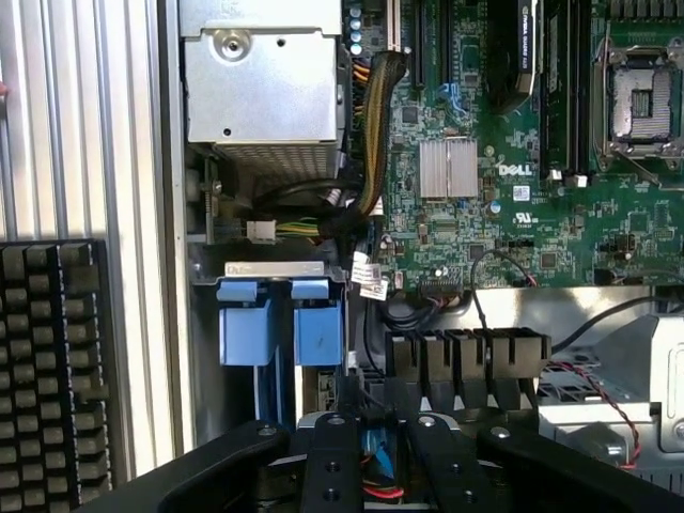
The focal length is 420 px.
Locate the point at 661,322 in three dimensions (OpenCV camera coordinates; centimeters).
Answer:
(19.6, 3.7, 25.5)

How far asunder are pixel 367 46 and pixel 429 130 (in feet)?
0.26

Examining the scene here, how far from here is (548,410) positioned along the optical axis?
0.26 m

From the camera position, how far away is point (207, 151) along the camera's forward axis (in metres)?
0.19

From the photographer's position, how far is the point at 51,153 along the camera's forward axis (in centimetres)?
34.0

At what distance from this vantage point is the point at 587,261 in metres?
0.34

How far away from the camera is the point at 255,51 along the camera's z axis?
17.4 cm

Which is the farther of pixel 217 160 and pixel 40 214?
pixel 40 214

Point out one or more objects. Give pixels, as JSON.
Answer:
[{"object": "disk", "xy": [381, 460]}]

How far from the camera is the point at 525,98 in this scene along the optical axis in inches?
10.47

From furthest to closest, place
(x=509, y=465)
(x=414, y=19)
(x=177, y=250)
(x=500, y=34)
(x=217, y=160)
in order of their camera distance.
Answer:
(x=414, y=19) > (x=500, y=34) > (x=217, y=160) > (x=177, y=250) > (x=509, y=465)

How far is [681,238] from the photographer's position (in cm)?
33.7

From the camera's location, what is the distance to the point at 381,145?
0.25m

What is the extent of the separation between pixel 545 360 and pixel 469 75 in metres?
0.22

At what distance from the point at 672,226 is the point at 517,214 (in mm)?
129

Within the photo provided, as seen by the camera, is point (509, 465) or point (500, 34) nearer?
point (509, 465)

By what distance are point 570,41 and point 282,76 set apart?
25.6 cm

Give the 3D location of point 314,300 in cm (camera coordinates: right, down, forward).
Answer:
(-1.2, 1.8, 19.4)
